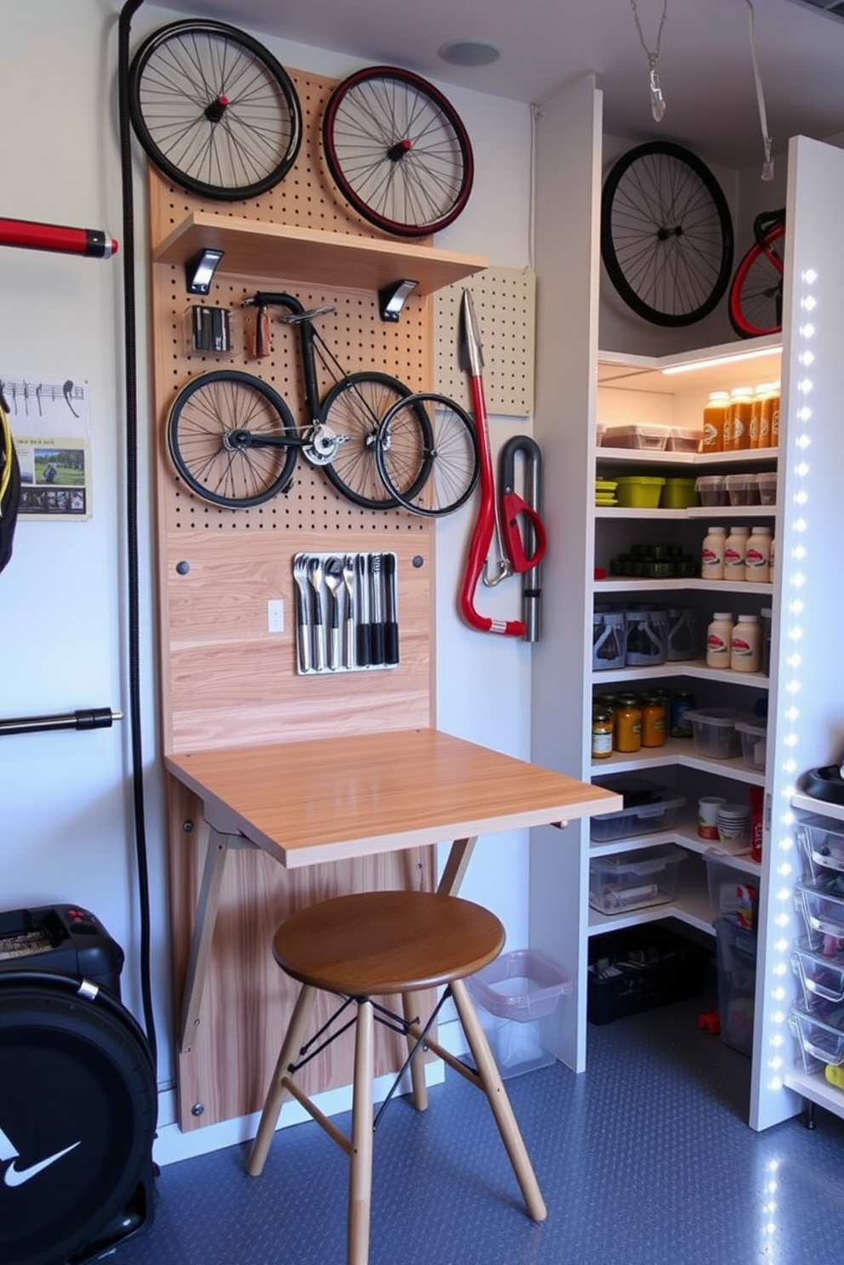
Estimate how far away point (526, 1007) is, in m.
2.555
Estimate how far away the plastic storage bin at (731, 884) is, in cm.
260.2
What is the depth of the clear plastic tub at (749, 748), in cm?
254.3
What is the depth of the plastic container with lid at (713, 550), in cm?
260.2
